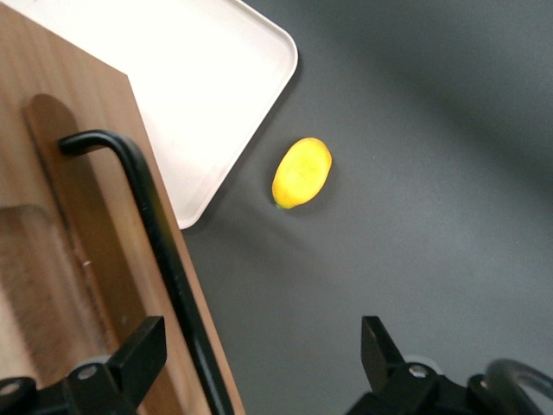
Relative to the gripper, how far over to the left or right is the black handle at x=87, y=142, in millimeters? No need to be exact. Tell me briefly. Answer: 78 millimetres to the left, approximately.
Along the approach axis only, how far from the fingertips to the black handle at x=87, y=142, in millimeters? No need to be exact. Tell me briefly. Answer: Approx. 6 millimetres.
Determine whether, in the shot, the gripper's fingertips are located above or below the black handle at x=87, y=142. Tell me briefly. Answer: The gripper's fingertips appear below the black handle at x=87, y=142 in the shot.
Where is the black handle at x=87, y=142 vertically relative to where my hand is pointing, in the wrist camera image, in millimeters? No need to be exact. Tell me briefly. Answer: 83 millimetres up relative to the gripper axis.
